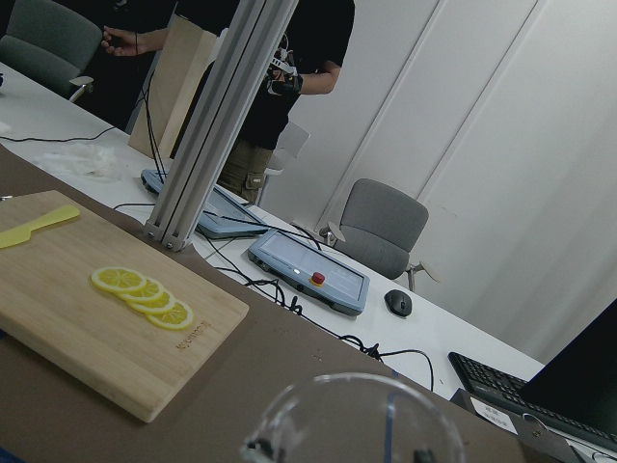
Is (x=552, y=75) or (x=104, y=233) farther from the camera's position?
(x=552, y=75)

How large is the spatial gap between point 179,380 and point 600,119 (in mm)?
2498

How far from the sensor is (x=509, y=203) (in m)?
2.410

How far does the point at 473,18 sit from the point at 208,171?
208.8 centimetres

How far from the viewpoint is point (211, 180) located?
633 millimetres

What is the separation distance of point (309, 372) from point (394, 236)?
170.0 centimetres

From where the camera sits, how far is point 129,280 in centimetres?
51.4

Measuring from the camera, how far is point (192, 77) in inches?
50.53

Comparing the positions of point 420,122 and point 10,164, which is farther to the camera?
point 420,122

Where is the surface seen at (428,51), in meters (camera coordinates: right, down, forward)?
(0.609, -0.915, 2.285)

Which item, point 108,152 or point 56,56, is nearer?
point 108,152

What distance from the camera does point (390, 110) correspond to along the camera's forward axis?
2394mm

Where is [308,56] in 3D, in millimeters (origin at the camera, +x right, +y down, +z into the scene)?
(-6, -619, 1589)

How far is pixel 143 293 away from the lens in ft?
1.646

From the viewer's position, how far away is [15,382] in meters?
0.365

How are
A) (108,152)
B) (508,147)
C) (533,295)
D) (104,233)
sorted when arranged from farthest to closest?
(533,295) → (508,147) → (108,152) → (104,233)

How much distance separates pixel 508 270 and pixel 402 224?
0.774 metres

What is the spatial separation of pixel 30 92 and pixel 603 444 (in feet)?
5.823

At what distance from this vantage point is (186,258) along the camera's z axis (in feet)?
2.141

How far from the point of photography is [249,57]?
580 millimetres

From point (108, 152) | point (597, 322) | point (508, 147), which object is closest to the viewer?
point (597, 322)

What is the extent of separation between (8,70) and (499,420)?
1.657 meters

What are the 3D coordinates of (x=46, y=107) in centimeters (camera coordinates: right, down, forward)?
(-75.4, -35.1, 127.5)
